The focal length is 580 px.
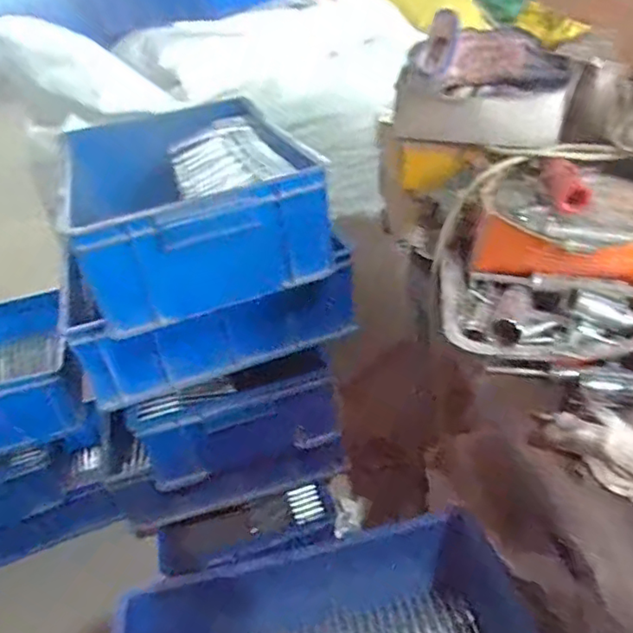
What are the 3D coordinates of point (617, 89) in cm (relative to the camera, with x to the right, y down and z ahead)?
(31.7, -24.0, 60.8)

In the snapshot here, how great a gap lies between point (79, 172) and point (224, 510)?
1.981 feet

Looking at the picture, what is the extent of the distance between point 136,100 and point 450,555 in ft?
4.17

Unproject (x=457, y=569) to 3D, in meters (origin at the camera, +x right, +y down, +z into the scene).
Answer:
(0.166, 0.299, 0.681)

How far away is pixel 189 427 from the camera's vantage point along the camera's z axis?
82.6 cm

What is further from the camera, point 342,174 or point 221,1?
point 221,1

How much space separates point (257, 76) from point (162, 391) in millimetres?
718

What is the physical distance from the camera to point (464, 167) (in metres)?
0.67

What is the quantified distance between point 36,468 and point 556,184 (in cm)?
94.4

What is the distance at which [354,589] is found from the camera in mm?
697

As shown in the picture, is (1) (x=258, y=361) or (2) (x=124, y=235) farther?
(1) (x=258, y=361)

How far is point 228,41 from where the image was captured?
1.16 meters

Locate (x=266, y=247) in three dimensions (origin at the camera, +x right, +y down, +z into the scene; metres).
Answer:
(-0.059, -0.081, 0.683)

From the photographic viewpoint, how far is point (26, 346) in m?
1.14

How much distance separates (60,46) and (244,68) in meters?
0.43

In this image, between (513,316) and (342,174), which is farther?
(342,174)

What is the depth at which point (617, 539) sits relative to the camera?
1.321 feet

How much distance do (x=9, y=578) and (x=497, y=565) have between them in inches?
44.68

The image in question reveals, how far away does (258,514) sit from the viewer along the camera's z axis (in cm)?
103.6

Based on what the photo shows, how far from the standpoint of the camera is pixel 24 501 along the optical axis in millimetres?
1033

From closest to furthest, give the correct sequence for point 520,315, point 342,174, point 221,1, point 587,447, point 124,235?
point 587,447, point 520,315, point 124,235, point 342,174, point 221,1

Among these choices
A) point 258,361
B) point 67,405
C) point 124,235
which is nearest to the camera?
point 124,235

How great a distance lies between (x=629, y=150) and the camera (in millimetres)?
587
